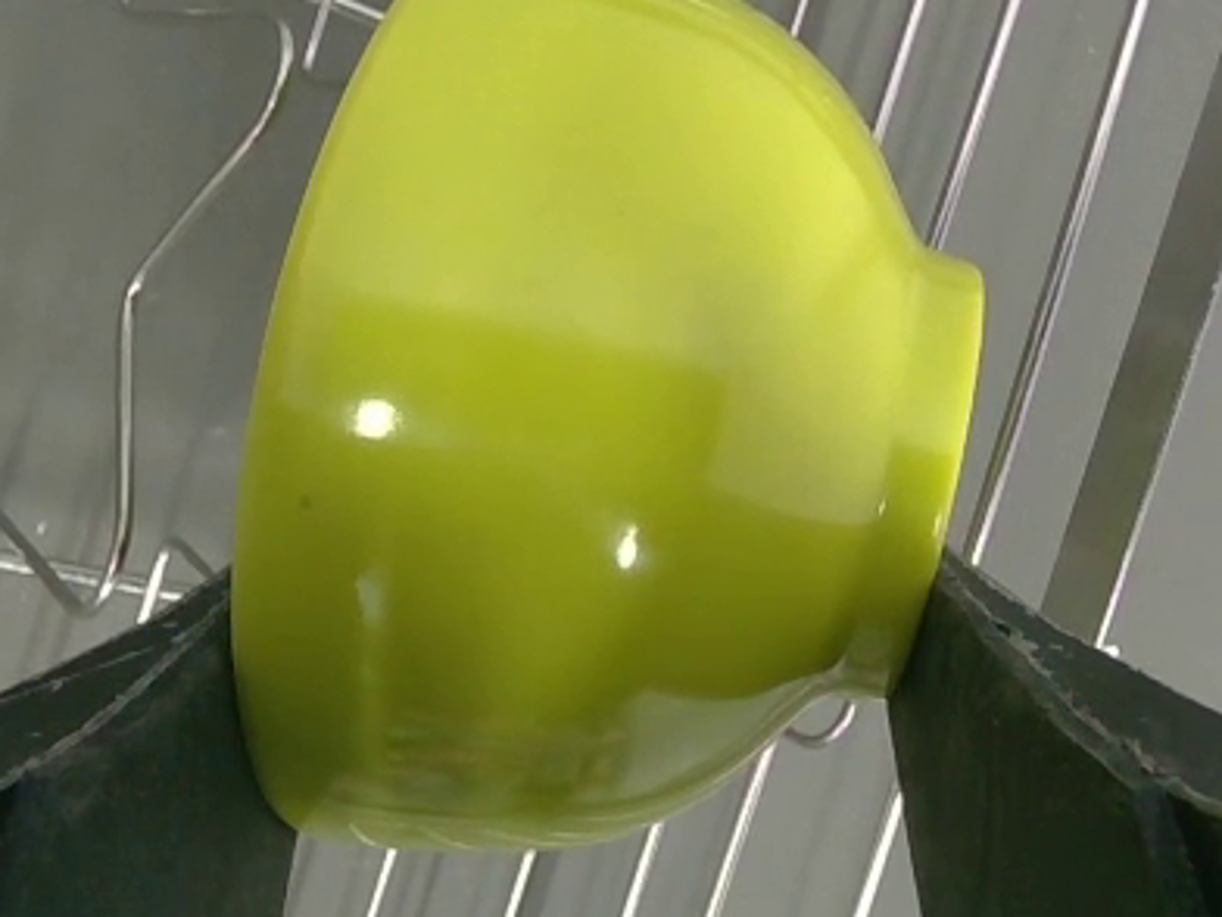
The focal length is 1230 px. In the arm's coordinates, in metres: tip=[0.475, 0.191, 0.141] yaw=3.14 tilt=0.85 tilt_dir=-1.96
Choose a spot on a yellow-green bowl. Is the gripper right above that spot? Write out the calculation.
Yellow-green bowl: at (618, 382)
Going straight down, the gripper lands at: (605, 550)
Error right in the picture: about -0.014 m
Error up in the picture: about 0.024 m
Picture right, in the arm's axes = (cos(yaw), sin(yaw)) = (cos(3.14), sin(3.14)) = (-1.000, 0.002)
Picture up, in the arm's axes = (-sin(yaw), cos(yaw)) = (-0.002, -1.000)
Move = error right * picture right + error up * picture up = -0.014 * (-1.000, 0.002) + 0.024 * (-0.002, -1.000) = (0.014, -0.024) m
New position = tip + move = (0.475, 0.191) + (0.014, -0.024) = (0.489, 0.167) m
Distance to move = sqrt(0.014^2 + (-0.024)^2) = 0.028 m
Lined up (within 0.02 m)? 0.028 >= 0.02, so no
